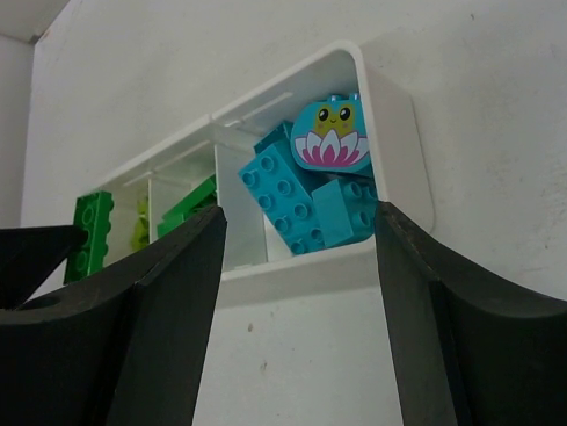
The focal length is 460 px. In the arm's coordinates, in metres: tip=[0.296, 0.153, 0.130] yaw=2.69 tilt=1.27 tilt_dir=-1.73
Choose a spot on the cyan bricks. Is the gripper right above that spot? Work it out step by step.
Cyan bricks: at (307, 186)
Going straight down, the gripper lands at: (457, 236)
Offset right in the picture ≈ -0.068 m
Offset up in the picture ≈ 0.030 m
Picture right, in the arm's axes = (cos(yaw), sin(yaw)) = (cos(2.69), sin(2.69)) = (-0.900, 0.436)
Picture up, in the arm's axes = (-sin(yaw), cos(yaw)) = (-0.436, -0.900)
Move = offset right × picture right + offset up × picture up = -0.068 × (-0.900, 0.436) + 0.030 × (-0.436, -0.900) = (0.048, -0.057) m
Goal = tip + move = (0.296, 0.153) + (0.048, -0.057) = (0.344, 0.096) m
Length of the move = √(0.048² + (-0.057)²) = 0.075 m
Lined up (within 0.02 m)? 0.075 ≥ 0.02, so no
